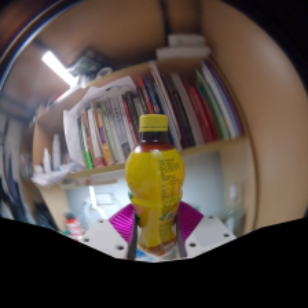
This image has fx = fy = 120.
Say whether pixel (148, 110) sits closer to the lens than pixel (74, 220) does. Answer: yep
the depth at the pale shelf board near (94, 175)? Answer: 361 millimetres
Need to know if pixel (190, 161) is further from the camera than pixel (249, 136). Answer: yep
How far is pixel (154, 90) from me, looking through this camera? Answer: 367 millimetres
depth of pixel (145, 107) Answer: 383 millimetres
what depth is pixel (67, 143) at Answer: 380 millimetres
How far would I have to move to get from pixel (148, 110) to the pale shelf board near (94, 175) in a straight line? Answer: 281 millimetres
Tell me the distance between pixel (154, 90) and pixel (145, 107). Answer: 71 millimetres
